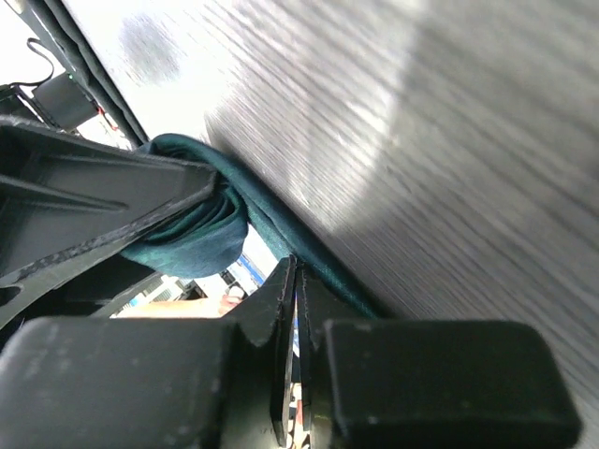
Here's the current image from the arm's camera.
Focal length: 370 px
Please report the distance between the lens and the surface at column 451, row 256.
It's 6.6cm away.
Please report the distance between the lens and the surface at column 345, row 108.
It's 6.3cm away.
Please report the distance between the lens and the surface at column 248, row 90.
It's 9.0cm away.
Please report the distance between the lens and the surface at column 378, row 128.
It's 5.9cm away.
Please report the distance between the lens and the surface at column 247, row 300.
It's 9.7cm away.
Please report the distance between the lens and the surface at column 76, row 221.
It's 13.3cm away.
